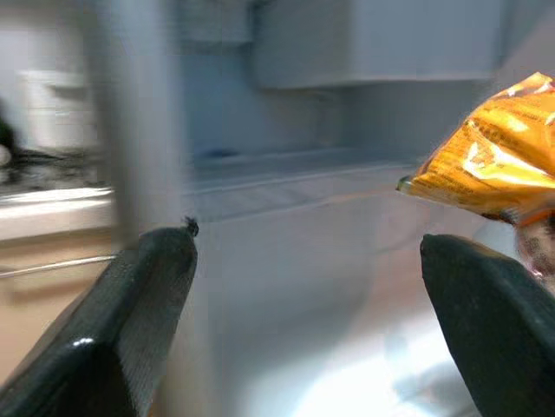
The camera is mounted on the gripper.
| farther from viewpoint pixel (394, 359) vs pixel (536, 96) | Pixel (394, 359) |
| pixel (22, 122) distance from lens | 83.4 cm |
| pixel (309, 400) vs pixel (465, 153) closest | Pixel (465, 153) |
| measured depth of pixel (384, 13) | 29.2 cm |
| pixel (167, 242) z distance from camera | 8.3 cm |
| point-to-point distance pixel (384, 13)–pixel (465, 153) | 22.8 cm |
